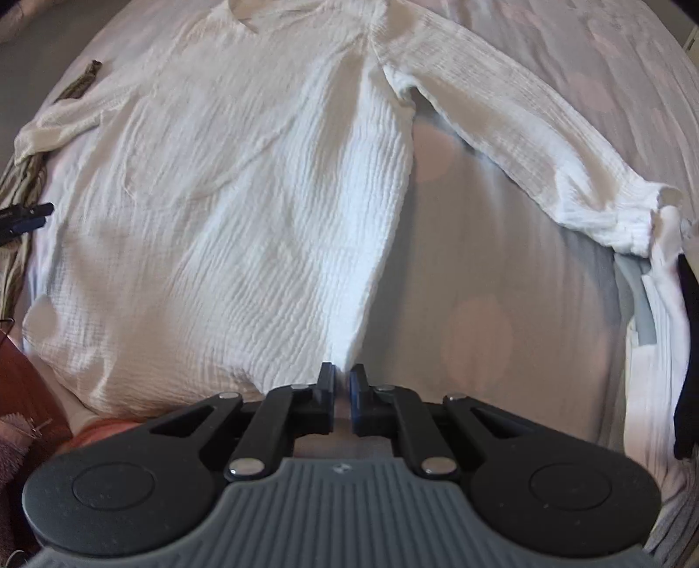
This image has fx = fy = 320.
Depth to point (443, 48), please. 300 mm
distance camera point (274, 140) 295 mm
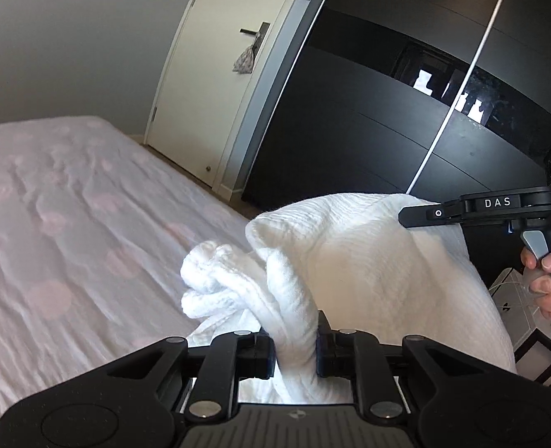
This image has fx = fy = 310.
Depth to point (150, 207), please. 643 mm
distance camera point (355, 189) 1591 mm
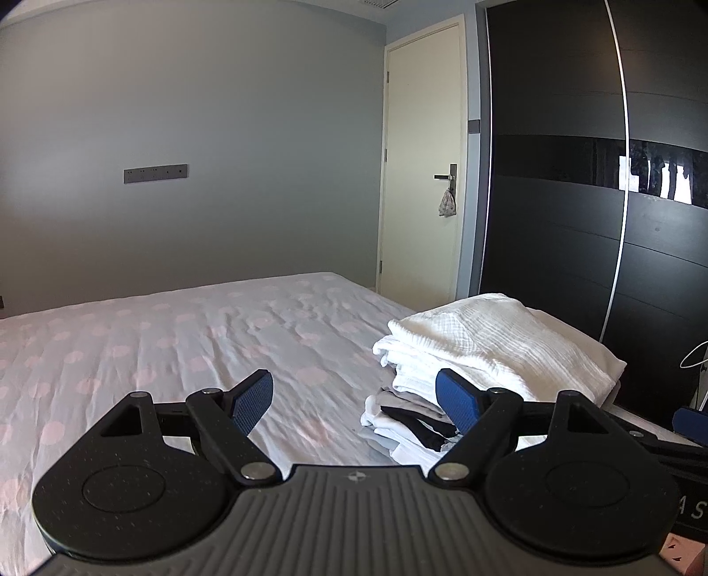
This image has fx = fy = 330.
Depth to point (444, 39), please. 1726 mm
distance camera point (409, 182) 2375 mm
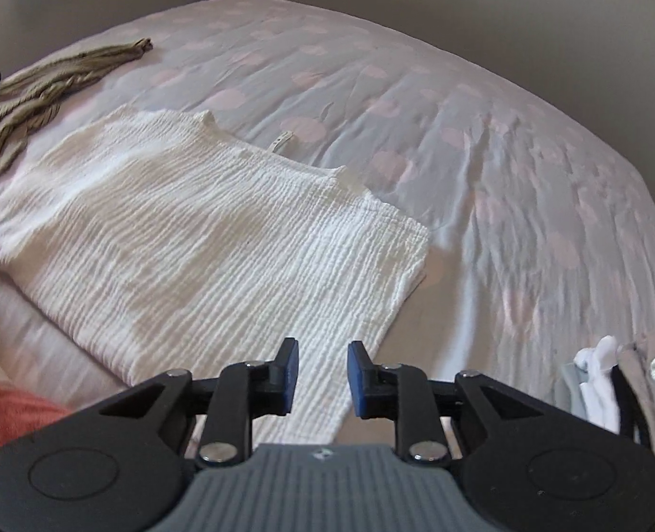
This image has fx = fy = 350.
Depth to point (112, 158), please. 386 mm
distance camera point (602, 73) 1209 mm
